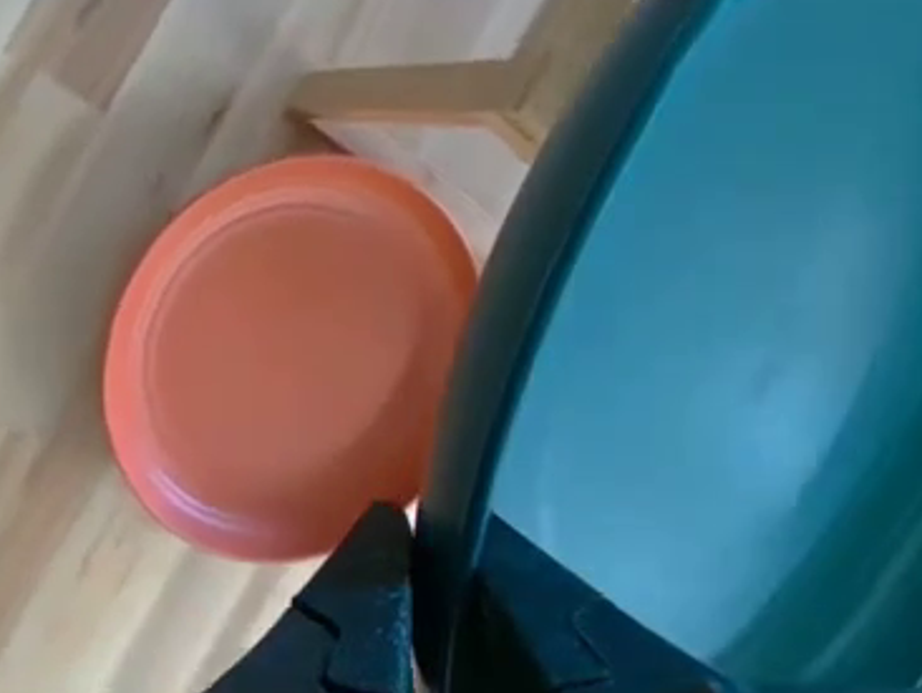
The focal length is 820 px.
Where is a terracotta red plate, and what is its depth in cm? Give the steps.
Location: (290, 316)
Endpoints: (226, 552), (333, 158)
Apparent span = √((333 - 226)² + (552 - 158)²) = 408 px
Physical span ≈ 19.0 cm
Distance from the camera = focal length × physical span / apparent span = 820 × 19.0 / 408 = 38.2 cm
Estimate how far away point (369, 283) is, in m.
0.41
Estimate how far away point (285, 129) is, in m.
0.38
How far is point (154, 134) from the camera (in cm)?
34.8
